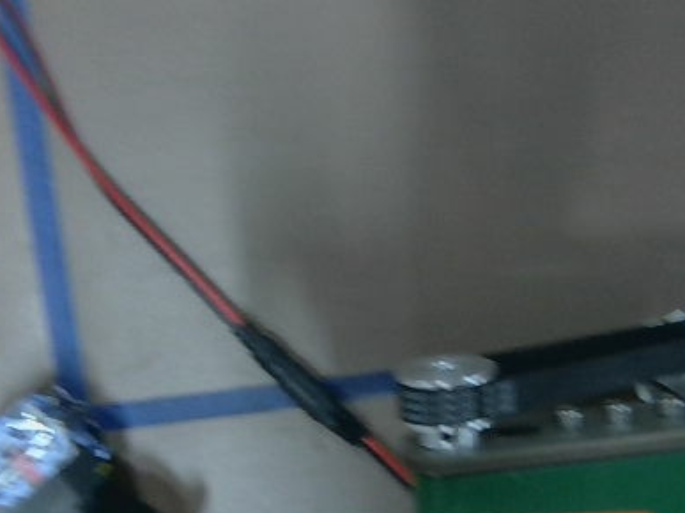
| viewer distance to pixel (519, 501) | 22.1 cm |
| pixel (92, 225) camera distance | 27.9 cm |
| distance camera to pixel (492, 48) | 27.7 cm |
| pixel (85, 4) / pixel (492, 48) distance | 13.4 cm |
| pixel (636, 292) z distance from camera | 28.9 cm |
